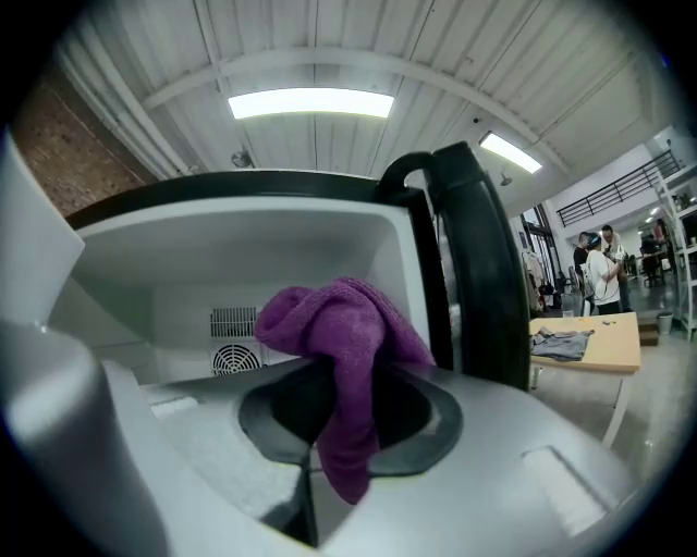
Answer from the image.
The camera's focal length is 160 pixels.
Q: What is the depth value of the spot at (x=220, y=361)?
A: 19.2 cm
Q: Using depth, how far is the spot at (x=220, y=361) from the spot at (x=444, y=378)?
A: 28.7 cm
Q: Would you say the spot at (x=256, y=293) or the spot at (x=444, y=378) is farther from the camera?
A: The spot at (x=256, y=293)
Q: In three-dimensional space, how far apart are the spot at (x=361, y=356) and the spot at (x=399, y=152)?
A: 217.9 cm
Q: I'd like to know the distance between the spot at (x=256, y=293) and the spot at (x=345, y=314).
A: 19.4 cm
